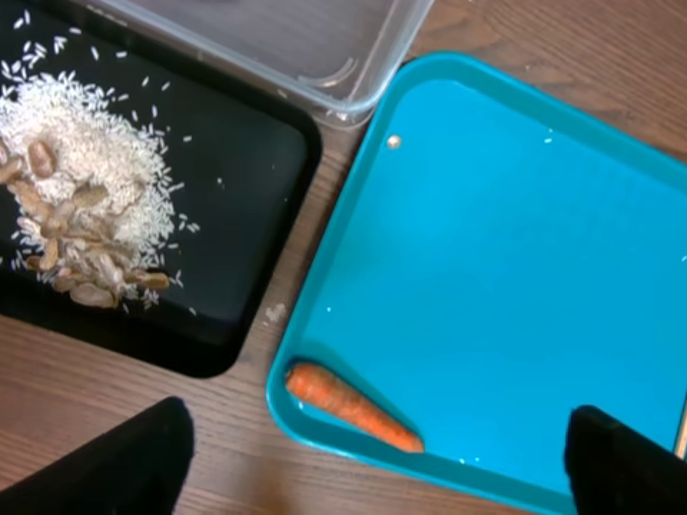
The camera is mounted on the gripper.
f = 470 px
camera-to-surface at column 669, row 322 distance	364 mm
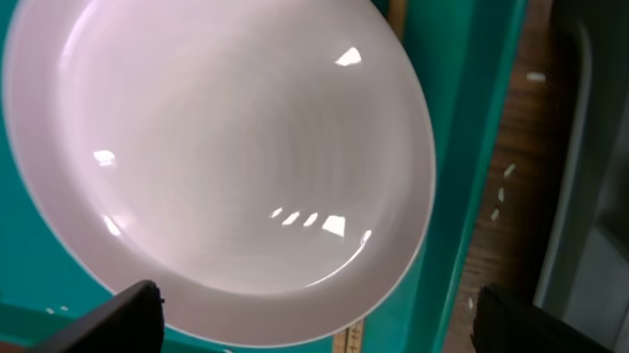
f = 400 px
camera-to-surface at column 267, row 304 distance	204 mm
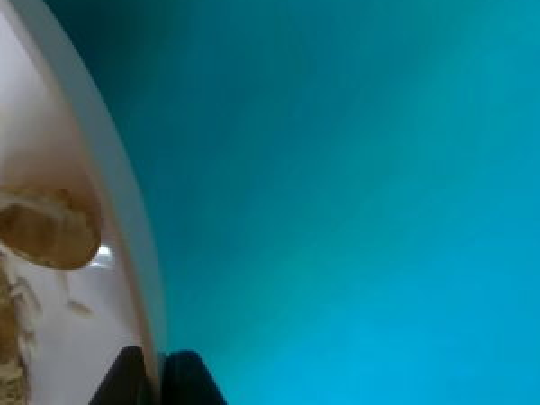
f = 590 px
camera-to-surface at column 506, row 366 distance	215 mm
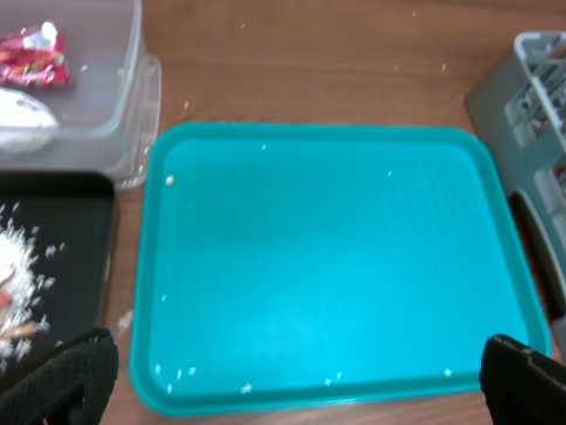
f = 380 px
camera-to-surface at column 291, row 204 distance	429 mm
